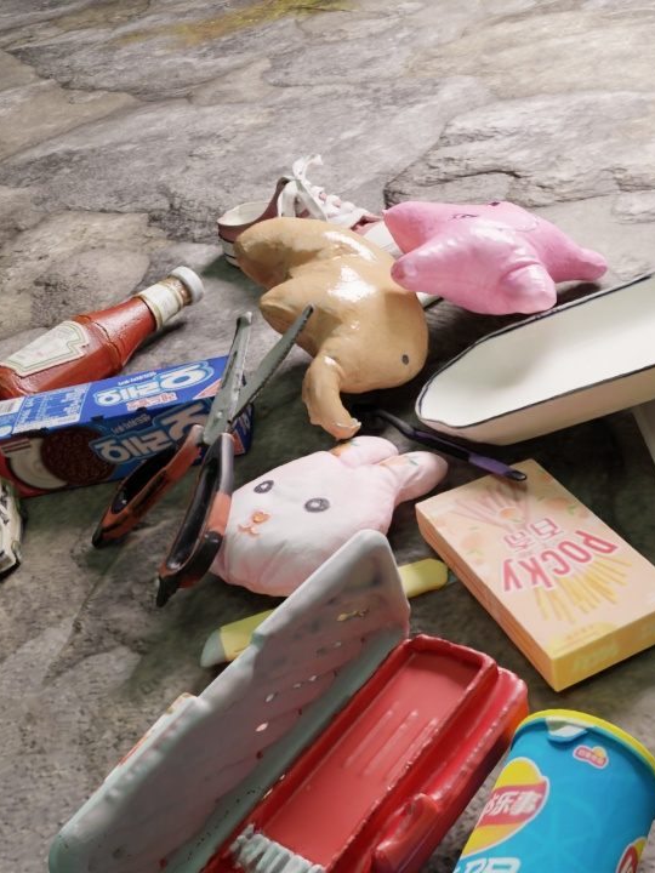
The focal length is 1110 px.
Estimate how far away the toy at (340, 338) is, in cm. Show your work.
Edges: (258, 222), (355, 434)
Real size across the line of sight ≈ 17.0 cm
Size in the image = √((355 − 258)² + (434 − 222)²) = 233 px
Depth = focal length × real size ÷ size in the image = 1110 × 17.0 ÷ 233 = 81.0 cm
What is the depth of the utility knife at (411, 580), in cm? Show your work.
Edges: (201, 654), (447, 567)
Real size across the line of sight ≈ 15.1 cm
Size in the image = √((447 − 201)² + (654 − 567)²) = 261 px
Depth = focal length × real size ÷ size in the image = 1110 × 15.1 ÷ 261 = 64.2 cm
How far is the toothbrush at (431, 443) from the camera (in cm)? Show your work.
Edges: (355, 407), (524, 481)
Real size across the line of sight ≈ 12.1 cm
Size in the image = √((524 − 355)² + (481 − 407)²) = 184 px
Depth = focal length × real size ÷ size in the image = 1110 × 12.1 ÷ 184 = 73.0 cm
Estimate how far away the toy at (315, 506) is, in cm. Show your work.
Edges: (226, 582), (430, 452)
Real size across the line of sight ≈ 15.1 cm
Size in the image = √((430 − 226)² + (582 − 452)²) = 242 px
Depth = focal length × real size ÷ size in the image = 1110 × 15.1 ÷ 242 = 69.3 cm
